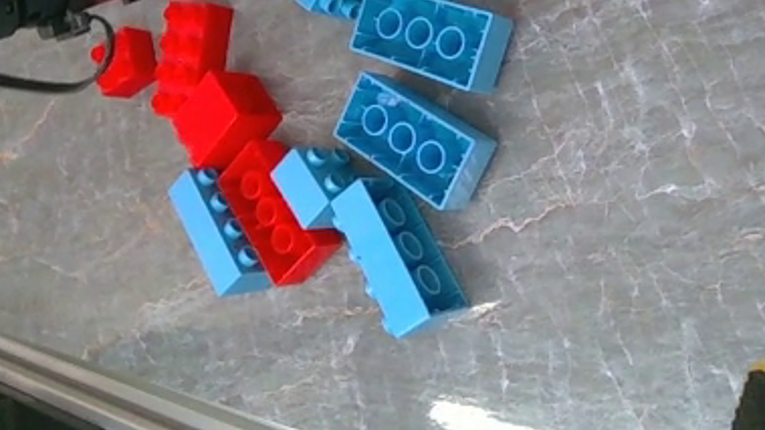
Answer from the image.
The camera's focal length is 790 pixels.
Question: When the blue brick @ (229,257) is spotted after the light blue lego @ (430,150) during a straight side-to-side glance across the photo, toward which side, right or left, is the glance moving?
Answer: Left.

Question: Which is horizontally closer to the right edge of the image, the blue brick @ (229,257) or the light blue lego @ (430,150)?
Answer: The light blue lego.

